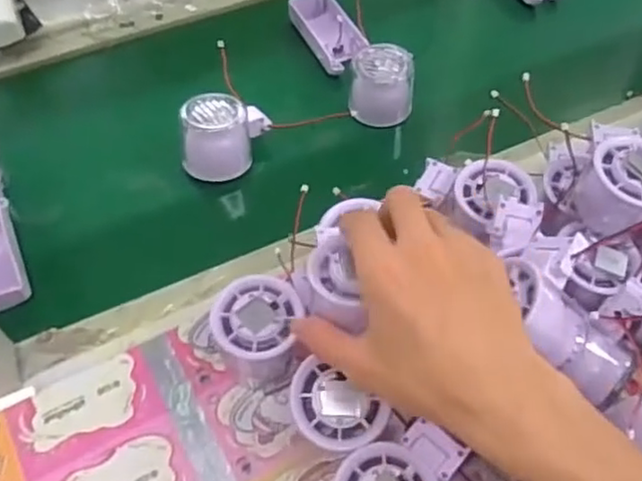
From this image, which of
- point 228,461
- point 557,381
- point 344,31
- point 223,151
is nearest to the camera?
point 557,381

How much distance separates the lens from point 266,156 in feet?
1.953

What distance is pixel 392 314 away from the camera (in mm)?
326

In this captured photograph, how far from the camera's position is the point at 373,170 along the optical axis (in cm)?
64.1

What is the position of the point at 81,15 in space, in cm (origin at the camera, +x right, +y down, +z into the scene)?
(-24.6, -23.1, 67.3)

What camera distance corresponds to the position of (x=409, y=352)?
1.049 feet

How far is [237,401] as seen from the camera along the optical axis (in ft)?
1.469

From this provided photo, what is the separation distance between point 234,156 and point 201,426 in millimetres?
231

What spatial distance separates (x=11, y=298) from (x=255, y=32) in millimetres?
356

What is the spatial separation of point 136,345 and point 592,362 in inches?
11.83

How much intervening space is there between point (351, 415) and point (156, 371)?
147 millimetres

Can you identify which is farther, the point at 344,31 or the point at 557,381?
the point at 344,31

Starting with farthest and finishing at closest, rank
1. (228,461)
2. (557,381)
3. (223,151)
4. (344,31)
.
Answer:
1. (344,31)
2. (223,151)
3. (228,461)
4. (557,381)

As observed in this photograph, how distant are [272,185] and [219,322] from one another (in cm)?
20.7

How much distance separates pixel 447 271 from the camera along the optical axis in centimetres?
33.2

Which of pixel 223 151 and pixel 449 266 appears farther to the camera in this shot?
pixel 223 151

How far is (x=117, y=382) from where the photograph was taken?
450 millimetres

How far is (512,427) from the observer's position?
296 mm

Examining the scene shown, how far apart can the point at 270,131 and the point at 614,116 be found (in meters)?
0.313

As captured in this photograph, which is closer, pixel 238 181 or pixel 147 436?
pixel 147 436

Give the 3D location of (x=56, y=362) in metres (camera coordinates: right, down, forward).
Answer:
(-0.182, 0.083, 0.465)

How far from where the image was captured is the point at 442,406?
312 millimetres

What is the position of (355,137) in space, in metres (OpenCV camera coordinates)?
(0.032, -0.097, 0.621)
